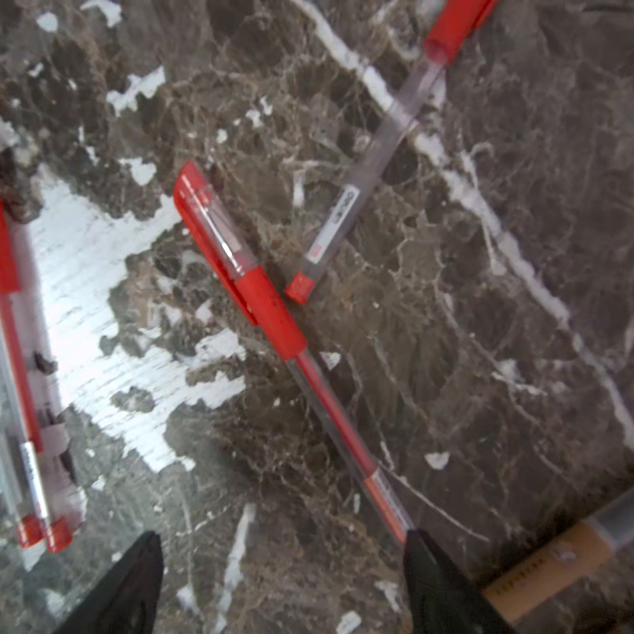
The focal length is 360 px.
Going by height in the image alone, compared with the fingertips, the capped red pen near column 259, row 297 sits higher.
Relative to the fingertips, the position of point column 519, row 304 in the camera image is higher.
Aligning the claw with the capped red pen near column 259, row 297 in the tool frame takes 1.2 cm left and 4.2 cm up.
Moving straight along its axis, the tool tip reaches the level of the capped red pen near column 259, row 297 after 4.3 cm.
